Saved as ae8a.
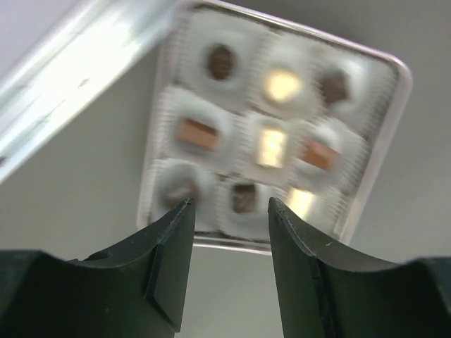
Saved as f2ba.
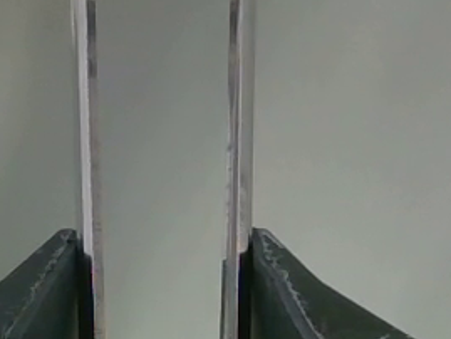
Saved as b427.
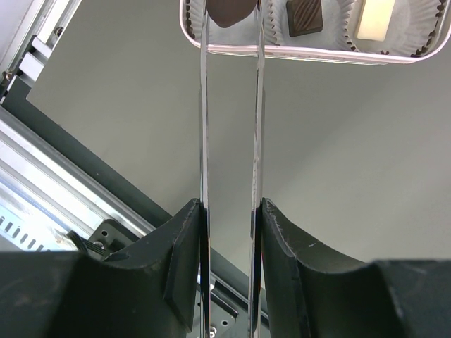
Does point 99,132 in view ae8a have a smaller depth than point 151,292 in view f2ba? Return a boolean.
True
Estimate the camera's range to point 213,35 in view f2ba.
Around 279 millimeters.
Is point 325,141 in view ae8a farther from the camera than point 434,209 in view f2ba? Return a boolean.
False
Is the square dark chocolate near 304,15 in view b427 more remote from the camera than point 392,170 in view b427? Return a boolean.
False
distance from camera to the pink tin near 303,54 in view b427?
Around 206 millimeters.
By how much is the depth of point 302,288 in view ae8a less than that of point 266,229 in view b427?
39 millimeters.
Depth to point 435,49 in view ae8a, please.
Around 268 millimeters.
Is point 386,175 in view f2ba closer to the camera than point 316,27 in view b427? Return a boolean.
False
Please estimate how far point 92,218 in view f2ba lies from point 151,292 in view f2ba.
Around 52 millimeters.
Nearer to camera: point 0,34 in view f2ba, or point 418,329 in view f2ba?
Point 0,34 in view f2ba.
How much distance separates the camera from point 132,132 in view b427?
Around 280 millimeters.
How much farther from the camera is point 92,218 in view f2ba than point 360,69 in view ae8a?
62 millimeters.
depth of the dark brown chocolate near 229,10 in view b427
Around 189 millimeters.
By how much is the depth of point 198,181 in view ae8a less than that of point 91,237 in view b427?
69 millimeters.
